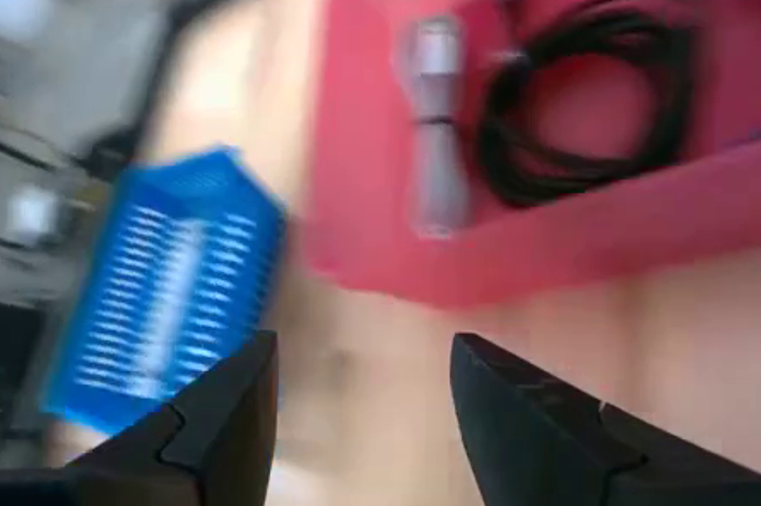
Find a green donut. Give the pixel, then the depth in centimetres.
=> There isn't a green donut in this view.
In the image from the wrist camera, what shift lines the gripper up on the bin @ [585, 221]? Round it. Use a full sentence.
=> Aligning the claw with the bin @ [585, 221] in the gripper frame takes 6cm to the right and 2cm up.
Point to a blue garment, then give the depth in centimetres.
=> No blue garment in view, so I can't say.
